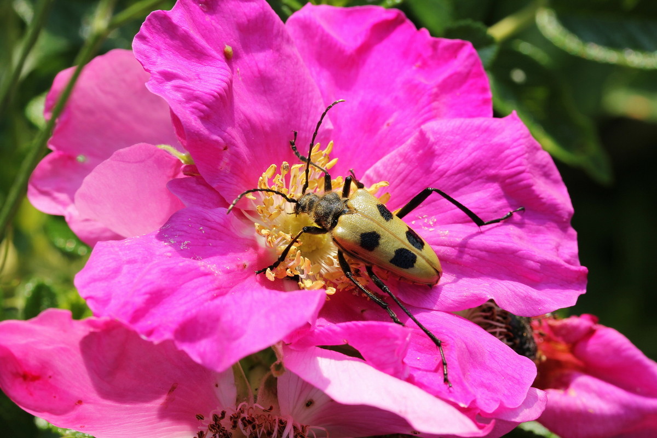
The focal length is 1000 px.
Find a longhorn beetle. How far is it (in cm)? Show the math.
Location: (368, 233)
Edge pixels: (253, 188), (437, 280)
Size in the image = √((437 − 253)² + (280 − 188)²) = 206 px
Actual size ≈ 2.4 cm
Distance = focal length × actual size / size in the image = 1000 × 2.4 / 206 = 11.7 cm
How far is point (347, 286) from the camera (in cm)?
11.7
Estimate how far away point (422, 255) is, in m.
0.114
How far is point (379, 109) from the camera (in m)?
0.123
